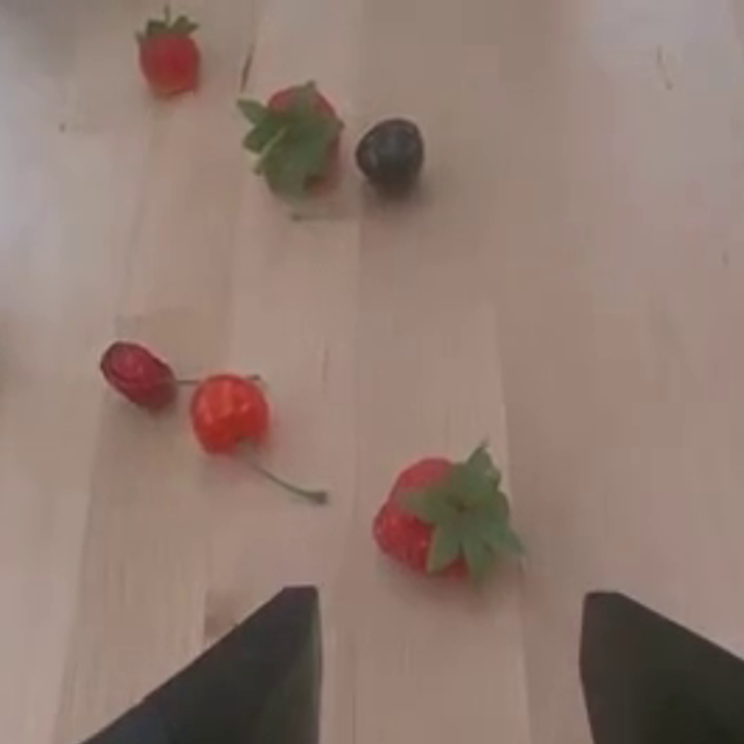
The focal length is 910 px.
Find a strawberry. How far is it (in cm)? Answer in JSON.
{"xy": [443, 532], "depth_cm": 23.8}
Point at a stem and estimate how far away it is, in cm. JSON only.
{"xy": [306, 493], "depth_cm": 28.2}
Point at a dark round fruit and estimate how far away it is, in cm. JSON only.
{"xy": [387, 155], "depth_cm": 31.4}
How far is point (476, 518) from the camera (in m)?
0.239
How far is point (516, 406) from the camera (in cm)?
27.6
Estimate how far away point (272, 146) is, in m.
0.328
